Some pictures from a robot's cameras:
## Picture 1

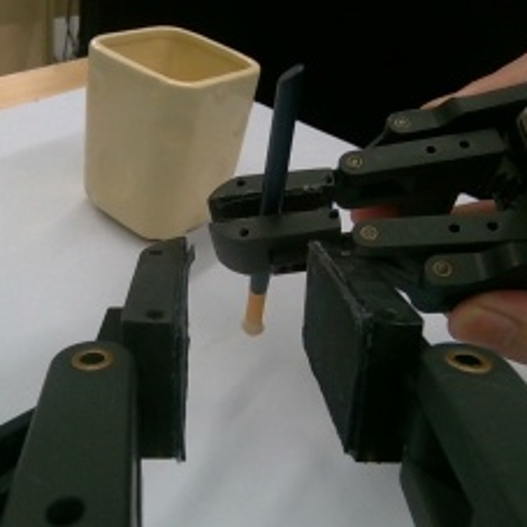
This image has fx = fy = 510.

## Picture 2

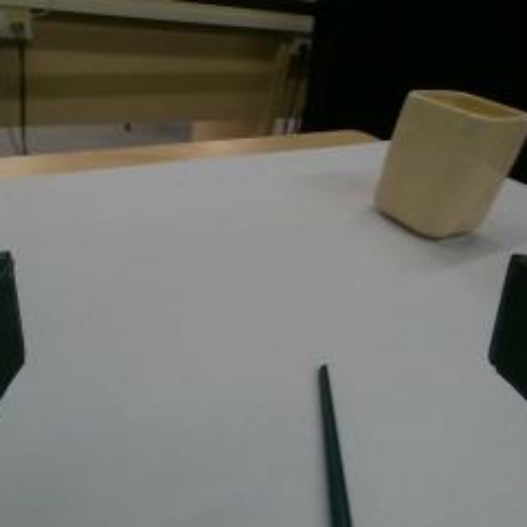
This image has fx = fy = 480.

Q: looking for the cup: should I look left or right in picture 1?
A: left
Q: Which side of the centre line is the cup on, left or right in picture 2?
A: right
